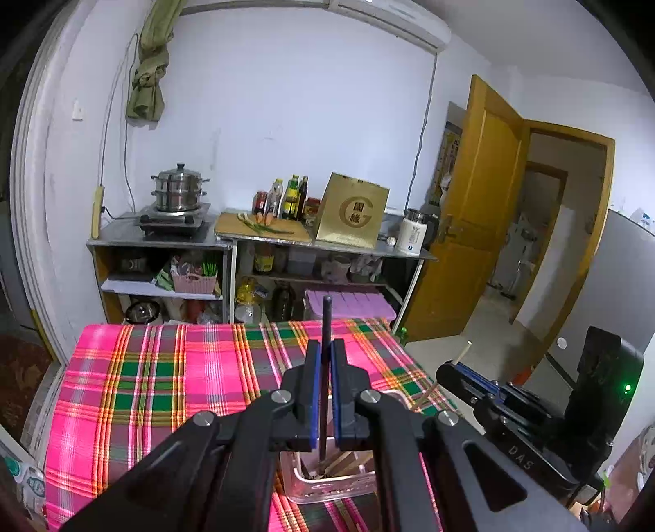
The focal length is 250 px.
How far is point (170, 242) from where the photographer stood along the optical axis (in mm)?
896

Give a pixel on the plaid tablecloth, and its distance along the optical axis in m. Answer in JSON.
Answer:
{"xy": [164, 389], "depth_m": 0.342}

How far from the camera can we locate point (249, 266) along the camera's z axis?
4.629ft

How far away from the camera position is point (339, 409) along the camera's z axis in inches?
2.97

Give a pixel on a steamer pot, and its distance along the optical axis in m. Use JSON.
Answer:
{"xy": [178, 190], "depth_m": 0.952}

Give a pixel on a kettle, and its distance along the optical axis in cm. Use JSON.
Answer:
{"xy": [412, 235], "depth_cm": 125.7}

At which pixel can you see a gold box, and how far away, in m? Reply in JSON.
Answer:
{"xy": [352, 213], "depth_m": 1.109}

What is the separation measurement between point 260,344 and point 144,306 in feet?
3.508

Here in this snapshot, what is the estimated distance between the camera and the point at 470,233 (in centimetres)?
147.3

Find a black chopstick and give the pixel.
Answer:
(326, 323)

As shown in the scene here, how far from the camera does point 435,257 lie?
136.5 cm

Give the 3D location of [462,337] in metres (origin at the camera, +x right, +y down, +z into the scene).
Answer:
(1.265, 0.511, 2.011)

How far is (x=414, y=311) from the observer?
160.5cm

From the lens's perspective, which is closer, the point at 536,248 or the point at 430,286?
the point at 430,286

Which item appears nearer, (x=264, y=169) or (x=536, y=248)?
(x=264, y=169)

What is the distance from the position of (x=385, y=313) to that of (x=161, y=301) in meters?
1.327

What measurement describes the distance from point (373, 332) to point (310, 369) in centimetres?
57.2

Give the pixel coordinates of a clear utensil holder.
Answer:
[332,487]

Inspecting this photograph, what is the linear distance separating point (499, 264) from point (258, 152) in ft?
11.380

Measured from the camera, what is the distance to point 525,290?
2347mm

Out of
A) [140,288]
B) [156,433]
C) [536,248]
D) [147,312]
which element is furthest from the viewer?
[536,248]

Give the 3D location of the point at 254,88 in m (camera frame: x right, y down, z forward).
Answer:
(-0.387, -1.074, 1.061)

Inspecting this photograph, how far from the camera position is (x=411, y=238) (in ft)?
4.148
